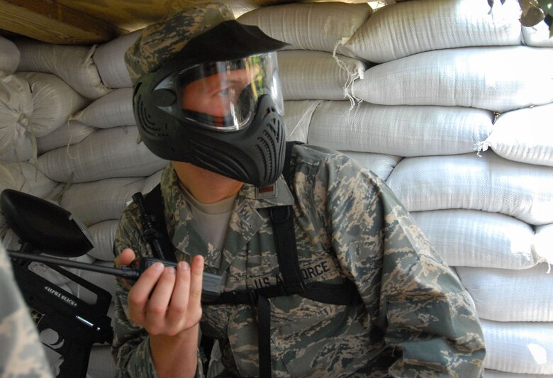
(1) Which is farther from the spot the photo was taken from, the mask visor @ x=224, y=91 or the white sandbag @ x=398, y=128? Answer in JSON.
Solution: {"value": "white sandbag"}
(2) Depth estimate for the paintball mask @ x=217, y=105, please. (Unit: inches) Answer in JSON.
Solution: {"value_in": 56.8}
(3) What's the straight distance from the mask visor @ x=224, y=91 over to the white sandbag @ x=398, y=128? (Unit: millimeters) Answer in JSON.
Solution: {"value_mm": 707}
